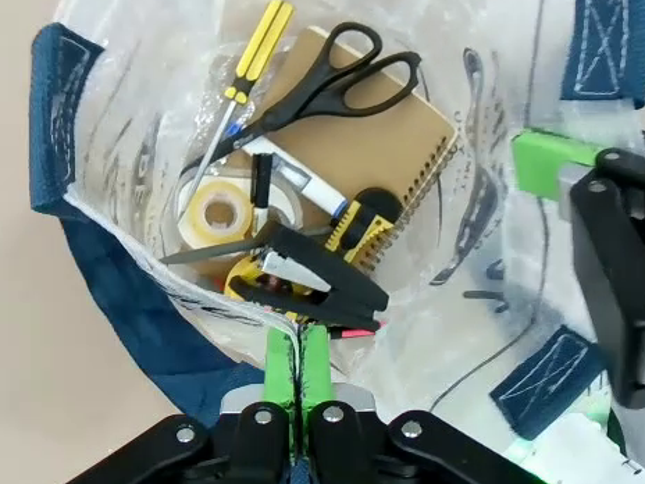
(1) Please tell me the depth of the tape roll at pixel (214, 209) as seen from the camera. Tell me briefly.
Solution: Depth: 37.4 centimetres.
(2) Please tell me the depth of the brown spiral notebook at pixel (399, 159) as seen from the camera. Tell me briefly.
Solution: Depth: 37.0 centimetres.
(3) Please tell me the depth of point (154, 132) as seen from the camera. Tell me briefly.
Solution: Depth: 35.1 centimetres.
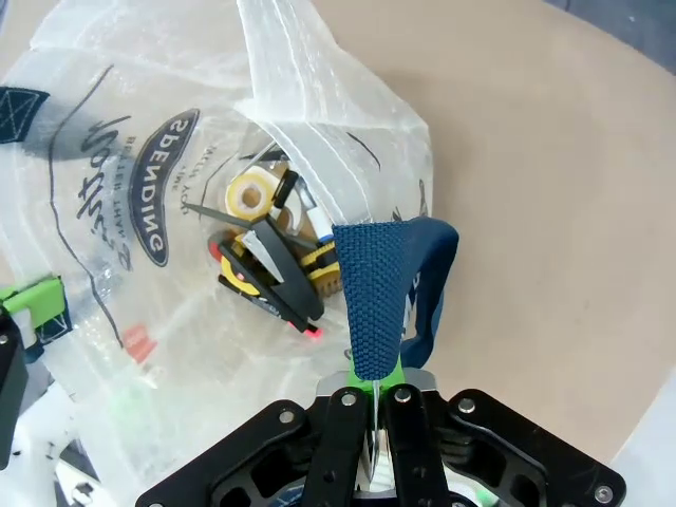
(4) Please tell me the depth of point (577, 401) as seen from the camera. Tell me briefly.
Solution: Depth: 45.1 centimetres.
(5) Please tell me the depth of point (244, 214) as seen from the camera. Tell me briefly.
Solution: Depth: 37.7 centimetres.
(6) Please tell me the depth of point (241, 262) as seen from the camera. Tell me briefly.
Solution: Depth: 36.5 centimetres.
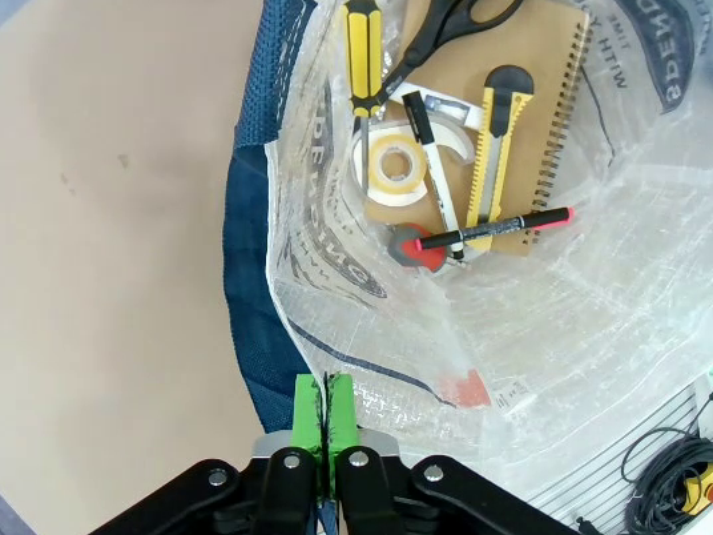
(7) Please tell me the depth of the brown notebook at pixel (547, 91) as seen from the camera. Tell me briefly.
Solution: Depth: 33.2 centimetres.
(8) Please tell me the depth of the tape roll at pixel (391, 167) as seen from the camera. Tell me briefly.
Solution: Depth: 38.7 centimetres.
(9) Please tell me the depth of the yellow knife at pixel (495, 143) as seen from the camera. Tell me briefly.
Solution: Depth: 34.2 centimetres.
